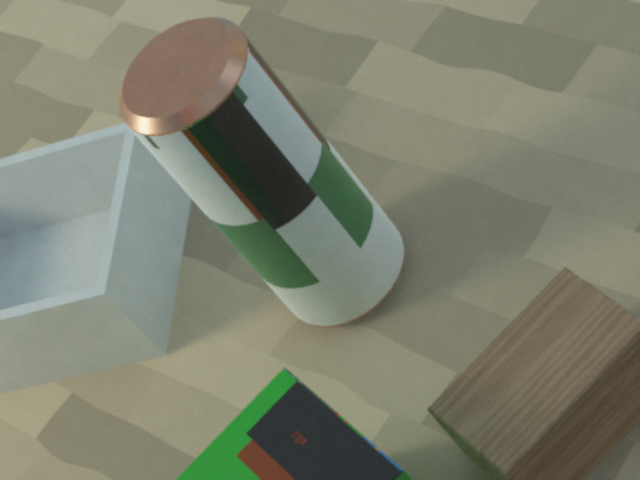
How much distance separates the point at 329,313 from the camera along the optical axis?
77.5cm

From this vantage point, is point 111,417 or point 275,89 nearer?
point 275,89

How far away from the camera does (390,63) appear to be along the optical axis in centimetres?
86.2

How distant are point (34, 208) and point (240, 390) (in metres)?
0.16

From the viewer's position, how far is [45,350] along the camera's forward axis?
829mm

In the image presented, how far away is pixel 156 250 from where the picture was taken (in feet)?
2.74

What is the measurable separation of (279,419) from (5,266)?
10.32 inches

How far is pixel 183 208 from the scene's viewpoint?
86.5 cm

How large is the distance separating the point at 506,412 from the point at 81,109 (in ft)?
1.14

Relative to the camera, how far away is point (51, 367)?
0.84 meters

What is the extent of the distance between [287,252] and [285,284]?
0.02m

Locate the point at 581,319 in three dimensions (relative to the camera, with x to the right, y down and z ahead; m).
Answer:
(0.089, 0.027, 0.684)

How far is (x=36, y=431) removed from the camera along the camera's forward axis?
2.740 feet

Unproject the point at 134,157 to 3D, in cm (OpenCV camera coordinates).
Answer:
(-7.8, -3.5, 83.7)

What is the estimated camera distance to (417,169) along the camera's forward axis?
2.678 feet

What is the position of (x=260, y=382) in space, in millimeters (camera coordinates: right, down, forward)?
(-23, 56, 789)

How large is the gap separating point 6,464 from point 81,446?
37 millimetres

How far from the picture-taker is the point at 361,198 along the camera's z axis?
761 mm

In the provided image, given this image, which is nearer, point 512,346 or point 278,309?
point 512,346

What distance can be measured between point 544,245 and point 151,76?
16.4cm

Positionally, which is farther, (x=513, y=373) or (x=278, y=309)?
(x=278, y=309)
